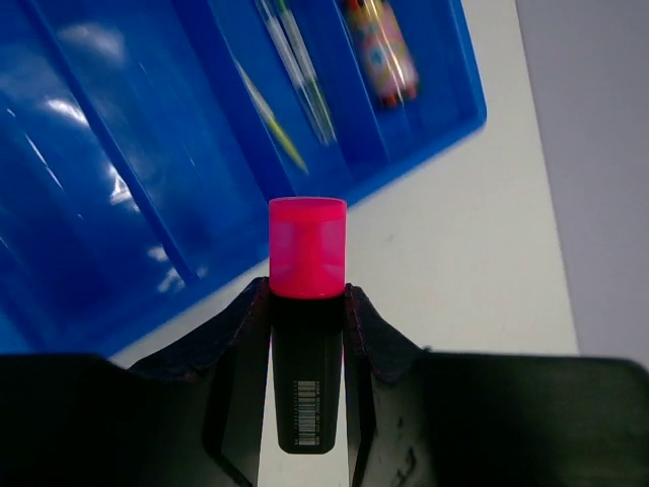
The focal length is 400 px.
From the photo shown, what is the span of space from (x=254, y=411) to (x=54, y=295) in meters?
0.213

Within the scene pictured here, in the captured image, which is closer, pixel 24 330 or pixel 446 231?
pixel 24 330

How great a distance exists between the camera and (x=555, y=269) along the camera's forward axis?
1.782ft

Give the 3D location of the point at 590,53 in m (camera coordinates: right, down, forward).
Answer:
(0.277, -0.202, 0.410)

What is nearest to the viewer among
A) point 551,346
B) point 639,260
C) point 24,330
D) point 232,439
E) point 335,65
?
point 232,439

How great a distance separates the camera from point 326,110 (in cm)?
32.2

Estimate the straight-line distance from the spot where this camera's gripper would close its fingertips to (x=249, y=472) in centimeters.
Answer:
6.7

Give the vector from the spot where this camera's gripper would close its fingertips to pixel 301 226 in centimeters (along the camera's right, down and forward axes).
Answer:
(-0.1, -2.3, -2.5)

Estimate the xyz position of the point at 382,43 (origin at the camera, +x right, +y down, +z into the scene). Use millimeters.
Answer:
(45, -156, 303)

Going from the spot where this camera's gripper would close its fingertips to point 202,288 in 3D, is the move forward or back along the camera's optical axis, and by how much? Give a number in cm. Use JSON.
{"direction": "forward", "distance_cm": 7.3}

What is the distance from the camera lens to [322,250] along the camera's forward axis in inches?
5.03

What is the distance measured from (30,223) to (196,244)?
10.0 centimetres

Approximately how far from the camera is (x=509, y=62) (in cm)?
44.9

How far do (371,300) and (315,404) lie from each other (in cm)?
24.4

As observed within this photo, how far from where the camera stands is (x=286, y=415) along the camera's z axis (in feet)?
0.485

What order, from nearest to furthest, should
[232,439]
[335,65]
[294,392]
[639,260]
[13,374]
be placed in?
[13,374] < [232,439] < [294,392] < [335,65] < [639,260]

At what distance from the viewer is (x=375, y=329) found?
9.7cm

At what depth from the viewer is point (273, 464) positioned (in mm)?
349

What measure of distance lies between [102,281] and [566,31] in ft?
1.643

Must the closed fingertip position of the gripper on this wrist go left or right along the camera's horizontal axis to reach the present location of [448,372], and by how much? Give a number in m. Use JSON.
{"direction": "right", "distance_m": 0.017}

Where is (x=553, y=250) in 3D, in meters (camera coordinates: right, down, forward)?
(0.309, 0.004, 0.535)

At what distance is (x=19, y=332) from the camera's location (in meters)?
0.243

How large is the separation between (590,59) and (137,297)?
0.489 metres

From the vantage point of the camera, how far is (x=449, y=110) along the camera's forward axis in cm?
32.4

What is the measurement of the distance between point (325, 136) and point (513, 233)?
291mm

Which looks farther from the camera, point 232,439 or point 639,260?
point 639,260

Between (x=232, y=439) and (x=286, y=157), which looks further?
(x=286, y=157)
